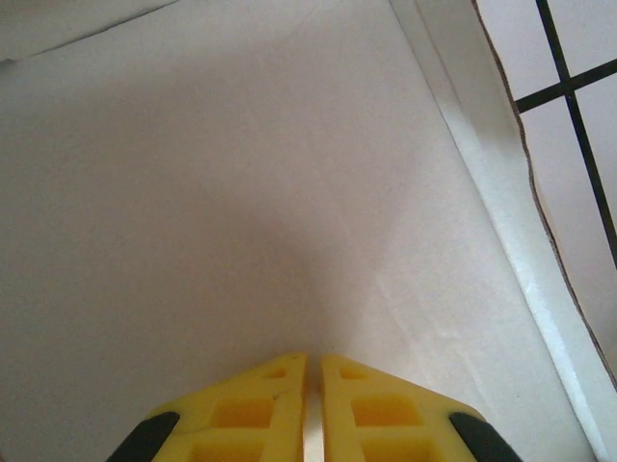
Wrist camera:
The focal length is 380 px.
The camera sees the surface at x=612, y=152 at a depth of 11.6 cm.
The surface at x=523, y=435 is at a depth of 11.2 cm.
In camera coordinates, the surface at x=446, y=52 has a depth of 9.8 cm.
Of the two, the surface at x=266, y=438 and the surface at x=119, y=253, the farther is the surface at x=119, y=253.
The camera sees the surface at x=143, y=188 at a depth of 8.2 cm.
The depth at the surface at x=296, y=372 is 7.9 cm.
